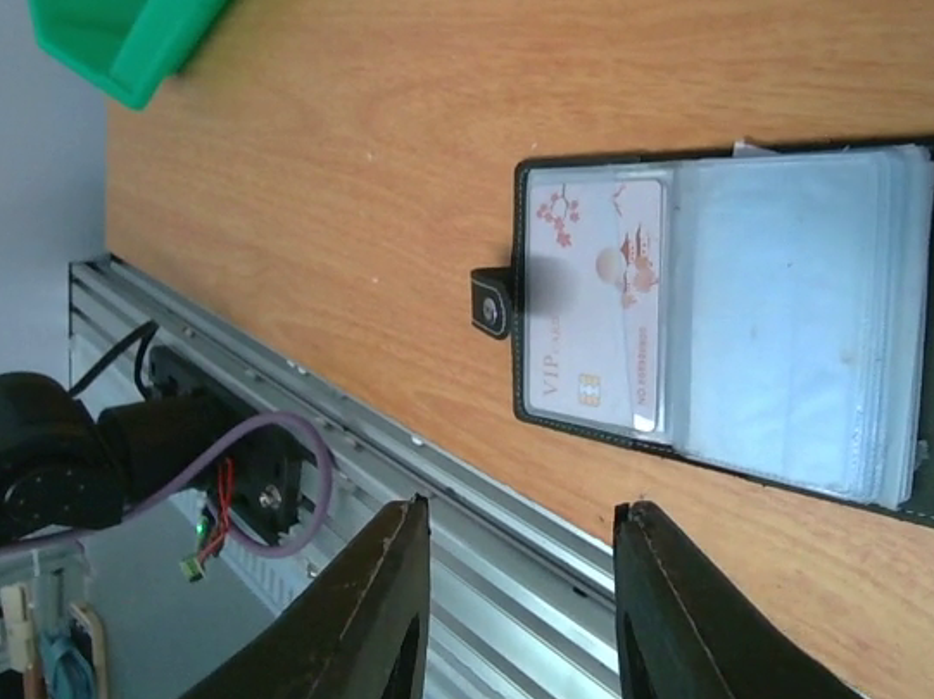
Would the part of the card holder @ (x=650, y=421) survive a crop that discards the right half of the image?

No

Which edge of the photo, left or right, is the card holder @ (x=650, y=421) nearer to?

Right

